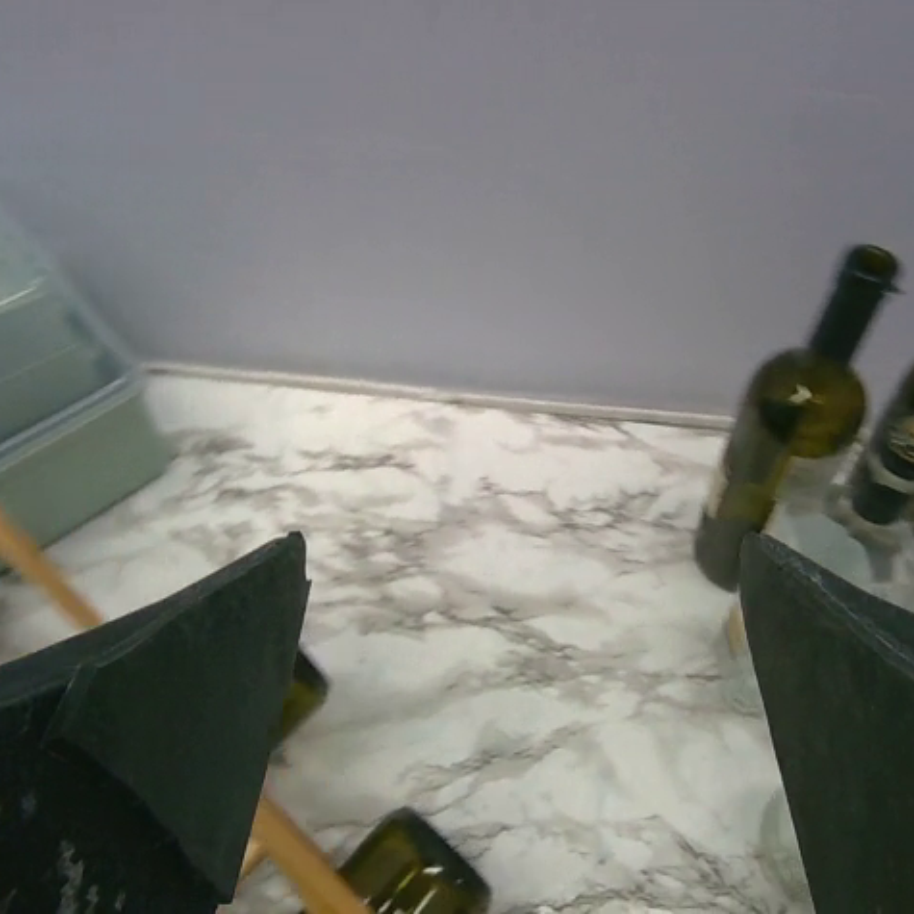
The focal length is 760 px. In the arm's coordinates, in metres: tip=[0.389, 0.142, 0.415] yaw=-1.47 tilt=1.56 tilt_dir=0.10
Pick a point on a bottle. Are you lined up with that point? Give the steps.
Bottle: pixel (803, 405)
Spot straight below the gripper: (534, 905)
Error right in the image ≈ 0.156 m
Error up in the image ≈ 0.217 m
Image right, in the arm's axes = (cos(yaw), sin(yaw)) = (cos(-1.47), sin(-1.47)) = (0.101, -0.995)
Image up, in the arm's axes = (-sin(yaw), cos(yaw)) = (0.995, 0.101)
Move = error right × image right + error up × image up = 0.156 × (0.101, -0.995) + 0.217 × (0.995, 0.101) = (0.232, -0.133) m
Goal = tip + move = (0.389, 0.142) + (0.232, -0.133) = (0.621, 0.009) m
Distance to move = √(0.232² + (-0.133)²) = 0.267 m
Lined up (within 0.02 m)? 0.267 ≥ 0.02, so no
